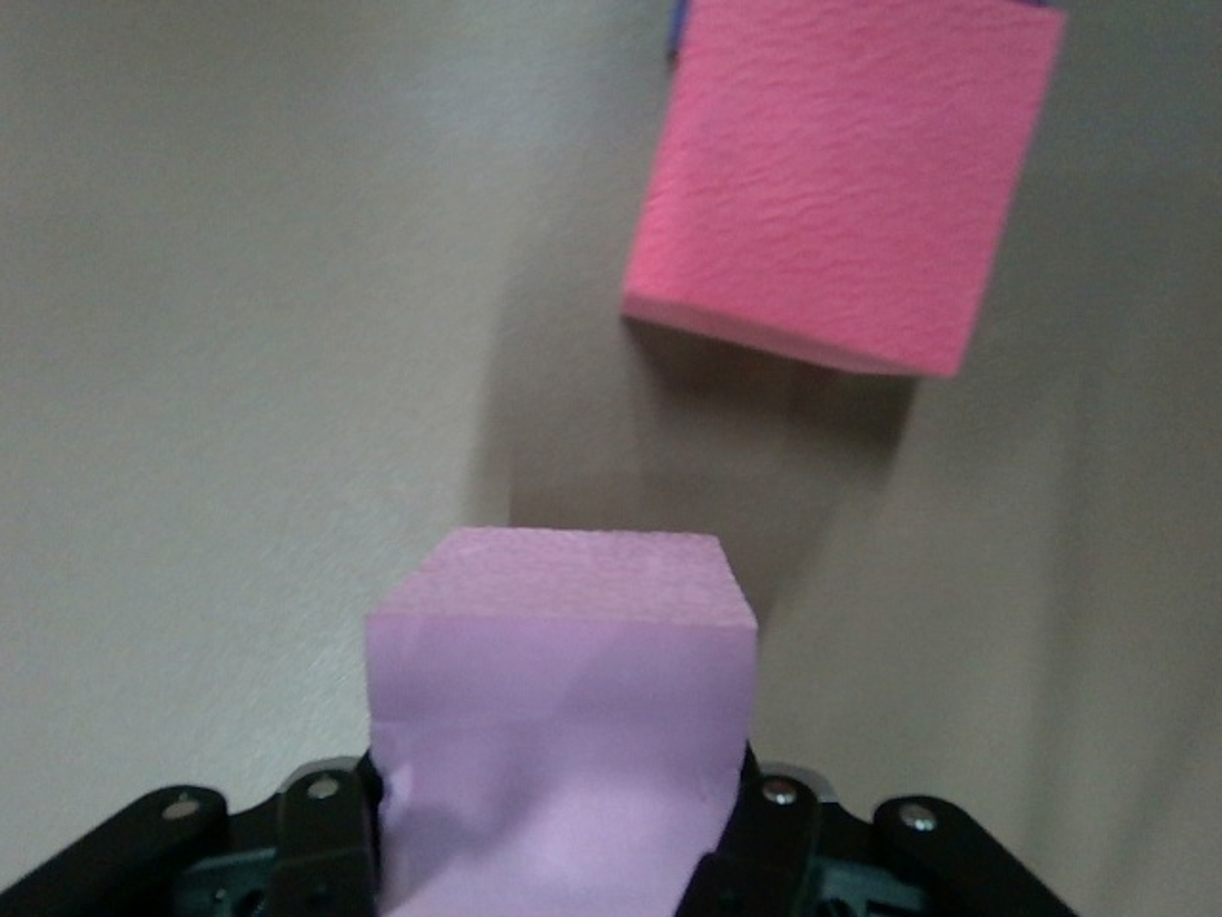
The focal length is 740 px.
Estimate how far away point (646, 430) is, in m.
0.186
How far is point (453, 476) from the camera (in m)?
0.188
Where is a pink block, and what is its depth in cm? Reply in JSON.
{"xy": [837, 167], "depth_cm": 12.2}
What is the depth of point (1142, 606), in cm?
19.3
